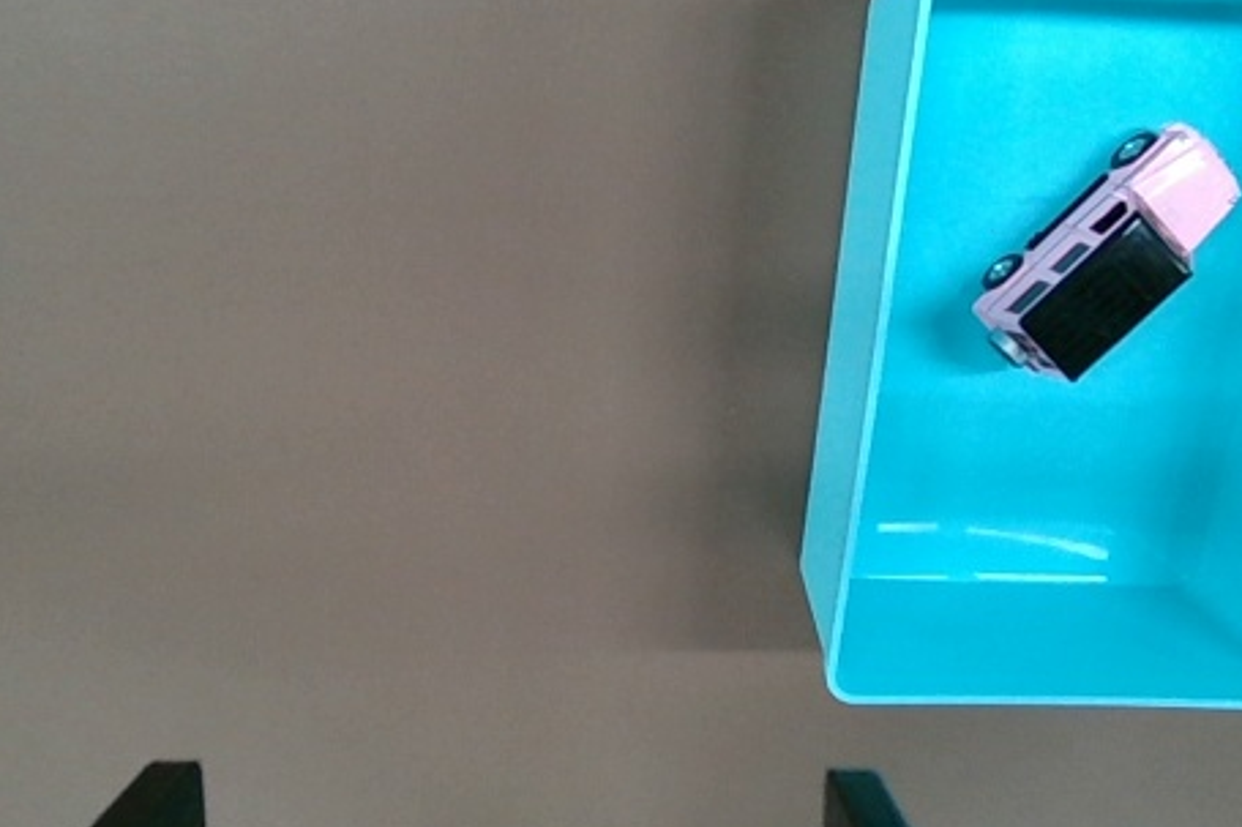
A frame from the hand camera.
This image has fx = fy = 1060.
distance camera to the little car - 46.7 cm
true length of the little car - 12.9 cm
the little car measured width - 6.0 cm
depth of the turquoise bin - 56.9 cm
